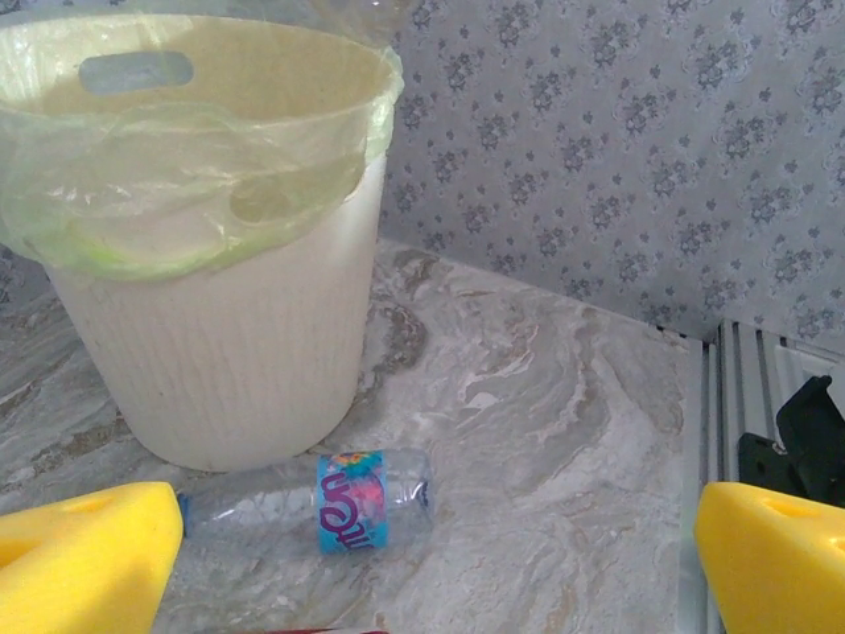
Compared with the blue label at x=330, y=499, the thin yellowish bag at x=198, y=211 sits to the left in the photo.
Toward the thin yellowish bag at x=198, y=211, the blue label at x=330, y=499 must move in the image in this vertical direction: up.
